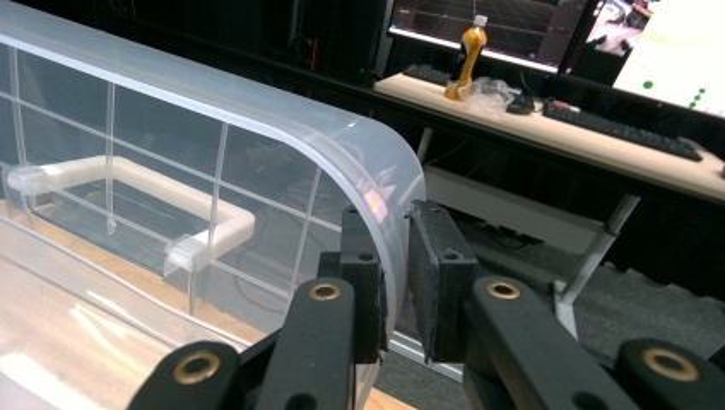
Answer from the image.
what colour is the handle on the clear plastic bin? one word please white
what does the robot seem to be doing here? gripping the rim of a plastic bin
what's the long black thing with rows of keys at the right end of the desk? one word keyboard
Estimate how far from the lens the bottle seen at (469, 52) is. About 3.3 ft
